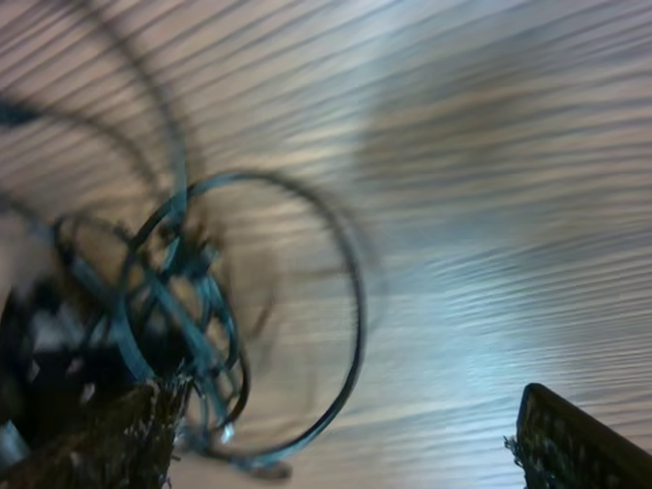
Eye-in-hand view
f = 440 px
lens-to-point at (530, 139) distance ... 18 centimeters
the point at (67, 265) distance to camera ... 28 centimeters
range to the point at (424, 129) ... 19 centimeters
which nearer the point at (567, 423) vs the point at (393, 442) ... the point at (567, 423)
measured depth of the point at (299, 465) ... 30 centimeters
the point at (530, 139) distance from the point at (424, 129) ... 4 centimeters
